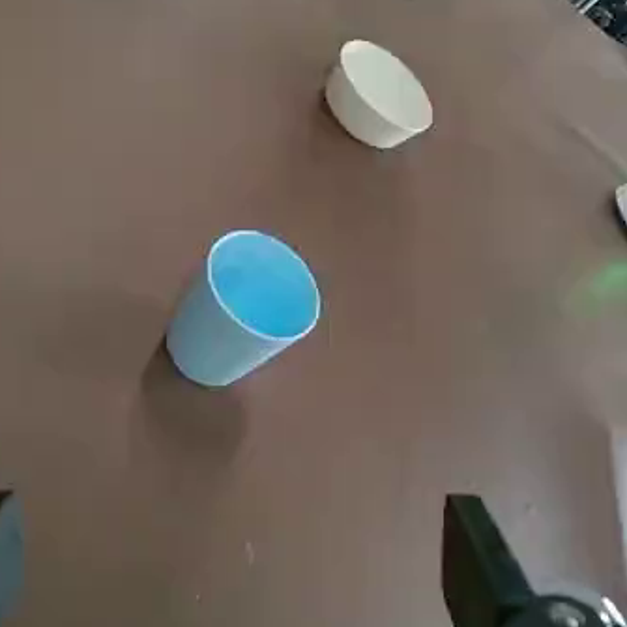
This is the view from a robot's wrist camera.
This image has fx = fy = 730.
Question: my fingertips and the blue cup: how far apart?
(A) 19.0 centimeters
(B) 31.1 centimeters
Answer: (B) 31.1 centimeters

